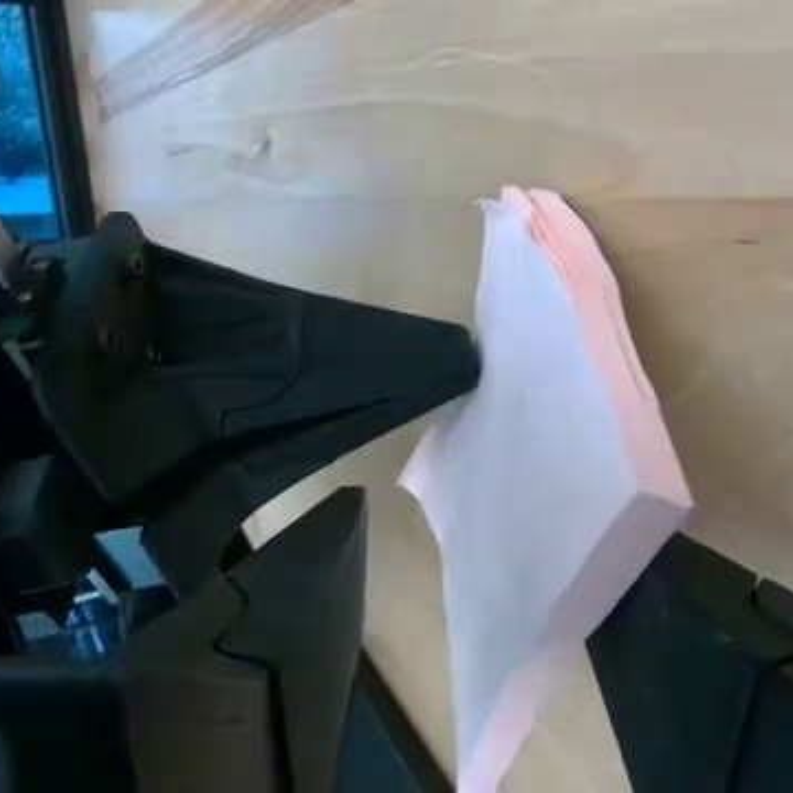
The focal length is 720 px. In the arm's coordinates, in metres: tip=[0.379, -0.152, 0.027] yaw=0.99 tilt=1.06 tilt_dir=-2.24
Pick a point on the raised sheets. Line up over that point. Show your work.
Raised sheets: at (556, 483)
Spot straight below the gripper: (600, 493)
Gap right in the image ≈ 0.012 m, ignoring height (the point only appears left of the landing spot because of the viewpoint)
Gap up in the image ≈ 0.010 m
Image right, in the arm's axes = (cos(yaw), sin(yaw)) = (cos(0.99), sin(0.99)) = (0.549, 0.836)
Image up, in the arm's axes = (-sin(yaw), cos(yaw)) = (-0.836, 0.549)
Move = gap right × image right + gap up × image up = 0.012 × (0.549, 0.836) + 0.010 × (-0.836, 0.549) = (-0.002, 0.016) m
Target = tip + move = (0.379, -0.152) + (-0.002, 0.016) = (0.377, -0.136) m
Distance to move = √((-0.002)² + 0.016²) = 0.016 m
Lined up to begin with (within 0.02 m)? 0.016 < 0.02, so yes
